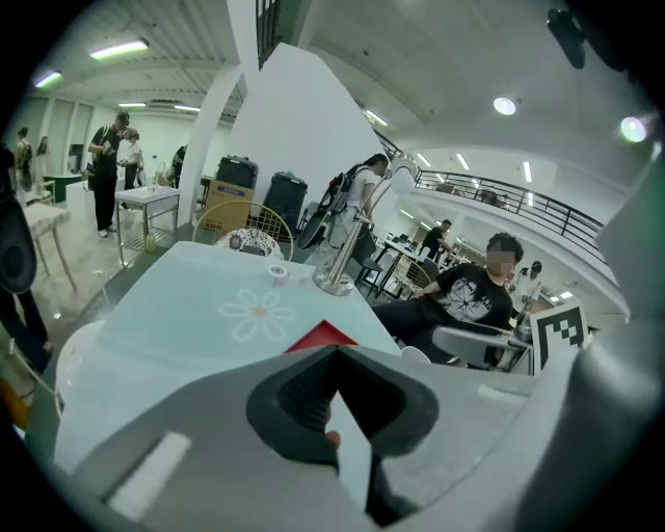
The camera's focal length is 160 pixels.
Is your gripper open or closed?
The gripper looks partly open, with a gap between its jaws.

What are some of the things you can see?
Table, chairs, people, black cases, cardboard box, ceiling lights, railing

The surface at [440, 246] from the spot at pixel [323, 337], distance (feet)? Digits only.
10.5

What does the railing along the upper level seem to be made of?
Dark metal

